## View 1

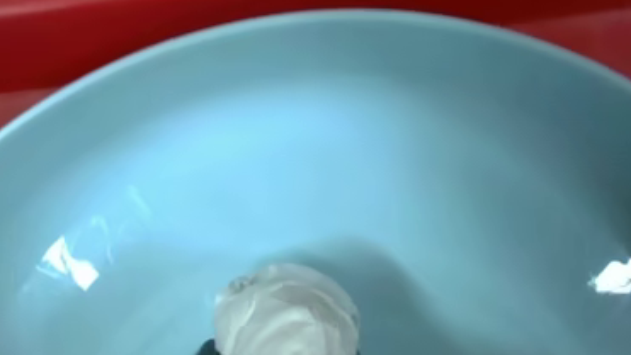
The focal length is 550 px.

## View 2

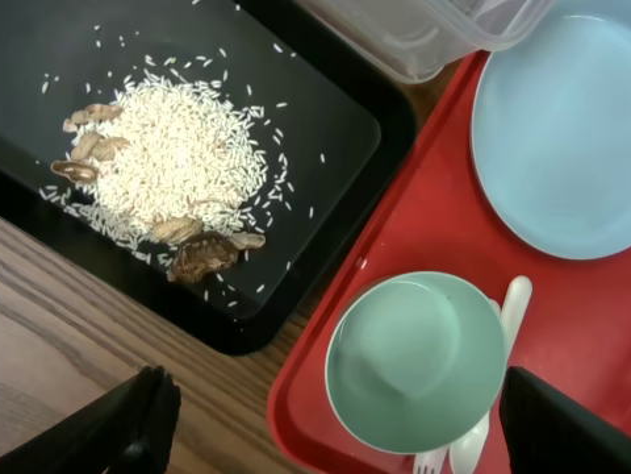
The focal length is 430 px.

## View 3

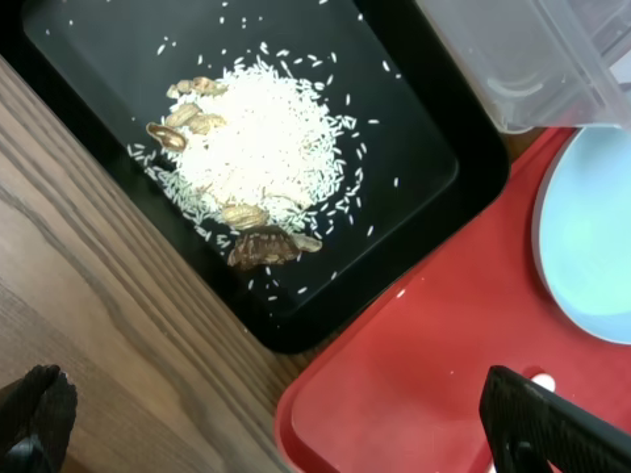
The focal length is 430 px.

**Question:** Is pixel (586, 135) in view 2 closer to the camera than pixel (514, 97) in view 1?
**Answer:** Nope

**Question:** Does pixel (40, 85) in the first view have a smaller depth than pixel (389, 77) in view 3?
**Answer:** Yep

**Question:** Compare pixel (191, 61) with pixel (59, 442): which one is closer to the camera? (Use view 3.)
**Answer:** Pixel (59, 442)

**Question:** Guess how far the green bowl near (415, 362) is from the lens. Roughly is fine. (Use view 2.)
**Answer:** 31 cm

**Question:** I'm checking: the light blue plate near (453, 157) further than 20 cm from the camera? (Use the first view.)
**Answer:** Nope

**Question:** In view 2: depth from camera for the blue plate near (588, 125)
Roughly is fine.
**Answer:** 30 cm

